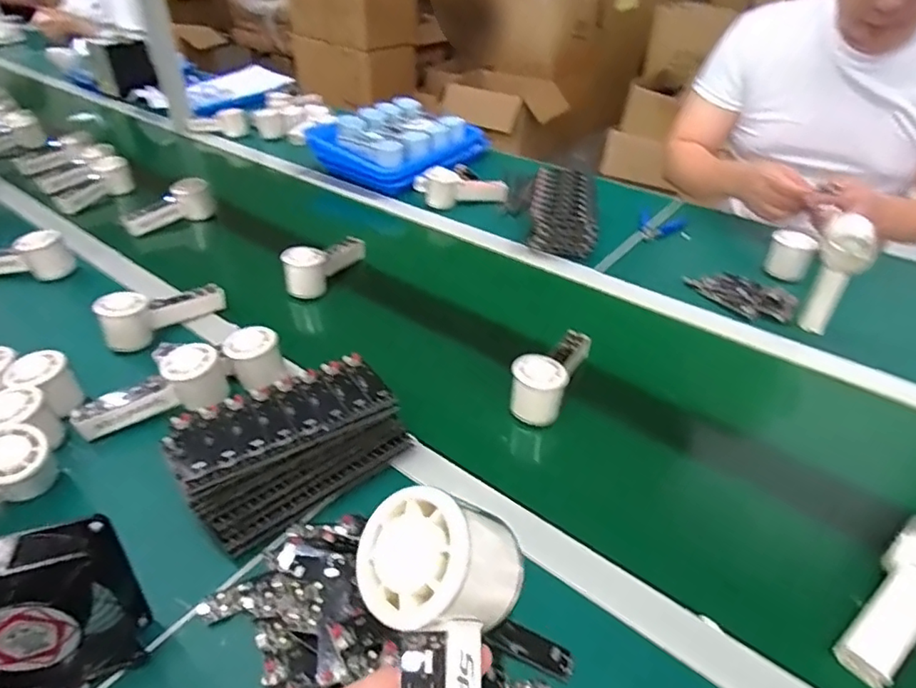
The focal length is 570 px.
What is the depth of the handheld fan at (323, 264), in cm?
86.9
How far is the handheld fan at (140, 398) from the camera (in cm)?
62.6
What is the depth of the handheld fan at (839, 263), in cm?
74.5
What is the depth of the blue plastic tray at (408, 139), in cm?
124.6
